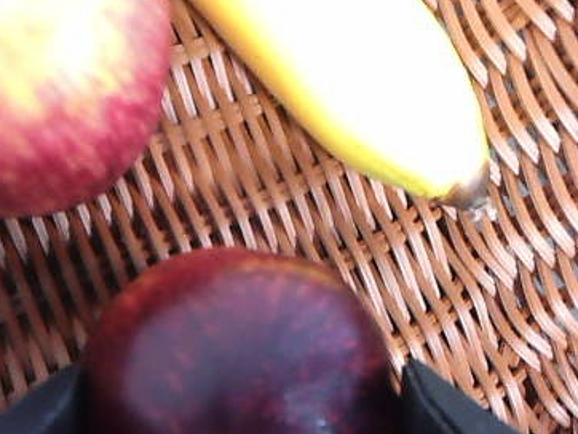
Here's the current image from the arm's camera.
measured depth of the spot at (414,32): 5.9 in
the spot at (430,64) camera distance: 5.9 in
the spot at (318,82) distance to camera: 5.9 in
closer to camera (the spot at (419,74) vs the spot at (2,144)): the spot at (2,144)
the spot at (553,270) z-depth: 6.7 in
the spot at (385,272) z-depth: 7.1 in
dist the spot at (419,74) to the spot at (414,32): 0.4 in
